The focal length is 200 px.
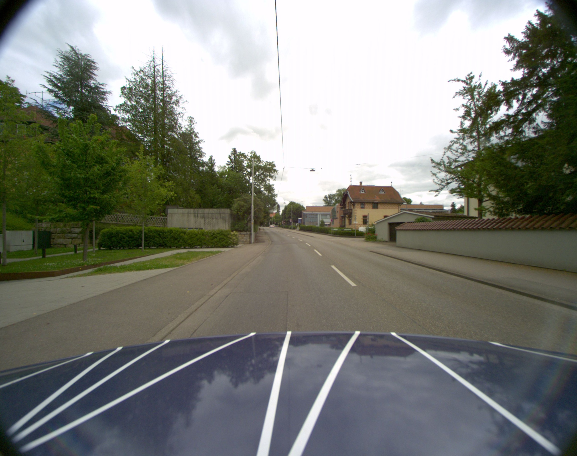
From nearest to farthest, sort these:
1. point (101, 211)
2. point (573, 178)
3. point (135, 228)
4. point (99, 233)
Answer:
point (573, 178), point (101, 211), point (99, 233), point (135, 228)

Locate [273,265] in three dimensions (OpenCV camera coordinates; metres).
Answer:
(-0.73, 1.65, 9.34)

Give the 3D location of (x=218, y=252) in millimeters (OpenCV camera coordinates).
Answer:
(-4817, 1516, 13692)

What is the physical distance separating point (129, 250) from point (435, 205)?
2970 inches

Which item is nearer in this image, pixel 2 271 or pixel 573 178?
pixel 573 178

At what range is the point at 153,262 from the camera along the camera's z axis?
972 centimetres

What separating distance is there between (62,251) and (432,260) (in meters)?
23.6

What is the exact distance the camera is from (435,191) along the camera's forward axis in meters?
18.3

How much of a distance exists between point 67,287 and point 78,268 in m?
3.41

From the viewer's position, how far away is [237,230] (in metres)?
20.2

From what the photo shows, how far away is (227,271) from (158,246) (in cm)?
1047

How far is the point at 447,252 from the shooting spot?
1076 cm

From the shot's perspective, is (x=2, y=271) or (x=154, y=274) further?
(x=2, y=271)

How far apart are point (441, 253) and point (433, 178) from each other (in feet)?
32.7

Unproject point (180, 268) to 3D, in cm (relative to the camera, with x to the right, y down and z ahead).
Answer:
(-456, 161, 850)

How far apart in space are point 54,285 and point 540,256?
1519 centimetres

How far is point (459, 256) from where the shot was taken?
994 cm

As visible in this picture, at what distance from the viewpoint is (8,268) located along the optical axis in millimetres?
8574

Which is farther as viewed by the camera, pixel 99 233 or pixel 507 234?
pixel 99 233

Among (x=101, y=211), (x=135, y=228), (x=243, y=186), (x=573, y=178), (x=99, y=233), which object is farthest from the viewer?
(x=243, y=186)

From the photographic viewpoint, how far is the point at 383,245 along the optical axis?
733 inches

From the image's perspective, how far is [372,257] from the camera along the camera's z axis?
1213 cm

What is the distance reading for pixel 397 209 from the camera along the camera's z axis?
4591 cm
